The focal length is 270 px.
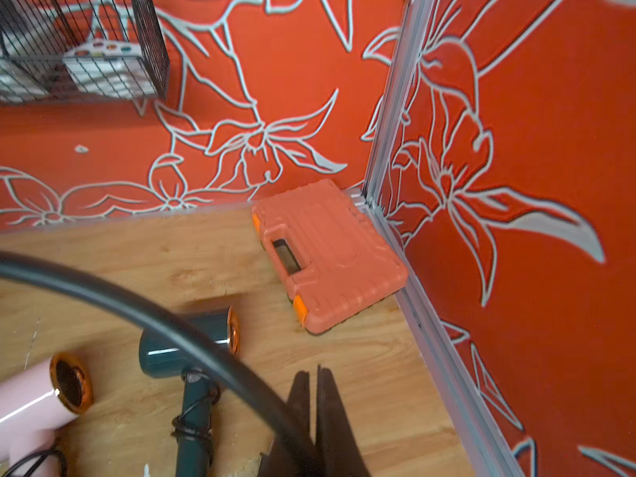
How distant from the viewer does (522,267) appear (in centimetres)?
31.4

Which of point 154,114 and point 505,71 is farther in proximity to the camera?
point 154,114

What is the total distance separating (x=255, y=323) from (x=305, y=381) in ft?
1.245

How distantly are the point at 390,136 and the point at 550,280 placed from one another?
1.223 ft

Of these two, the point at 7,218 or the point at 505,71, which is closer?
the point at 505,71

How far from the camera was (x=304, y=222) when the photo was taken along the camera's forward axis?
0.500m

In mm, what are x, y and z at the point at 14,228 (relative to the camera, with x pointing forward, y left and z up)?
(581, 674, 21)

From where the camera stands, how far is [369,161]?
2.091 ft

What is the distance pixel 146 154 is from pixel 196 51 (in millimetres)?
220

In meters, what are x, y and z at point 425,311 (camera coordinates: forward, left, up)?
(0.468, -0.186, -0.118)

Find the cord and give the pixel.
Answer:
(64, 276)

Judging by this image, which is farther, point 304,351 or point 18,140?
point 18,140

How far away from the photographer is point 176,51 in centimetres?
41.1

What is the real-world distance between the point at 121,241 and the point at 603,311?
76.6 centimetres

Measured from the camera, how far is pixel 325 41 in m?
0.442

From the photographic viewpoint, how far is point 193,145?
531 mm

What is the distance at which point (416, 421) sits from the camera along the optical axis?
352mm

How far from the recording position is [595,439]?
0.866 feet
